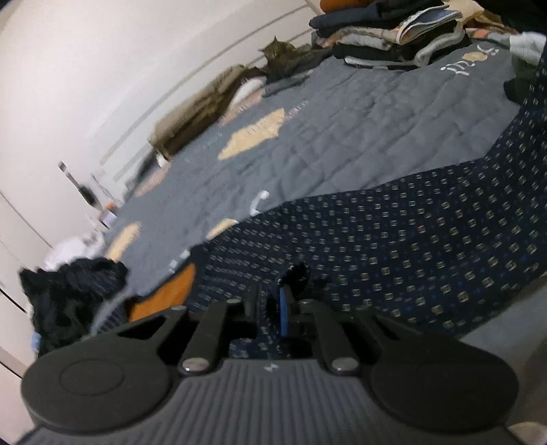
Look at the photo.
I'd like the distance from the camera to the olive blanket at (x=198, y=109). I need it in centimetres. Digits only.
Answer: 112.1
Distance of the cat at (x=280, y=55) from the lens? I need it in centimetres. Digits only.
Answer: 111.1
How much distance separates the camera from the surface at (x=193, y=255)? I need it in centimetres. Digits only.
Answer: 34.1
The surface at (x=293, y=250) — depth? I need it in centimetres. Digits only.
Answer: 22.7
